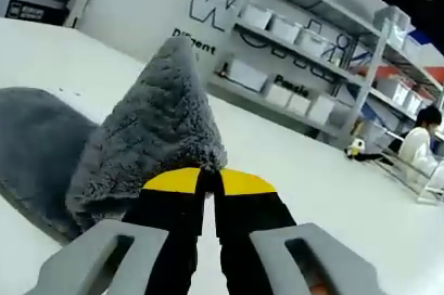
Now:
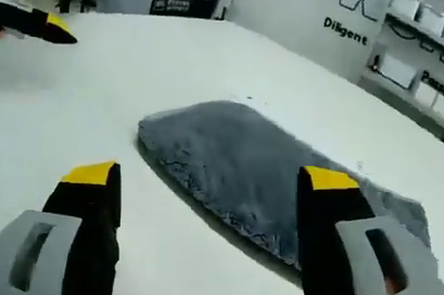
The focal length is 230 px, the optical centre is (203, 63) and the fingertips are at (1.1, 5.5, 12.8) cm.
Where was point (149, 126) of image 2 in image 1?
out of view
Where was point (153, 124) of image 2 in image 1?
out of view
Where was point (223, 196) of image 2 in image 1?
[1, 161]
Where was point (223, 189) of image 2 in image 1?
[3, 155]
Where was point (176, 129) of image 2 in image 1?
out of view
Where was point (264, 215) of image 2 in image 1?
[34, 181]
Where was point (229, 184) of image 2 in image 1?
[10, 152]
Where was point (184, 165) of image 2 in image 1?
out of view
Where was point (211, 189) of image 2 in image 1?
out of view
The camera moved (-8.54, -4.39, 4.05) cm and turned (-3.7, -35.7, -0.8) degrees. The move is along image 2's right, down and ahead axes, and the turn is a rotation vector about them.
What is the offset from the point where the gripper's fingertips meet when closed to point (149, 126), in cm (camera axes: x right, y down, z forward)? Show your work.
In image 1: out of view, so can't triangulate
Depth by eye ~ 23.7 cm
Right of the camera ~ -5.8 cm
Down from the camera ~ 6.8 cm
Offset = (right, down, depth) - fingertips = (-5.8, 6.8, 23.7) - (1.1, 5.5, 12.8) = (-6.9, 1.3, 10.9) cm
If I closed now, would that point be between the fingertips? no
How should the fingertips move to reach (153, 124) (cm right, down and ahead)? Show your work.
In image 1: out of view, so can't triangulate
Depth by eye ~ 24.2 cm
Right of the camera ~ -5.5 cm
Down from the camera ~ 6.7 cm
Offset = (right, down, depth) - fingertips = (-5.5, 6.7, 24.2) - (1.1, 5.5, 12.8) = (-6.6, 1.2, 11.4) cm
If I closed now, would that point be between the fingertips? no
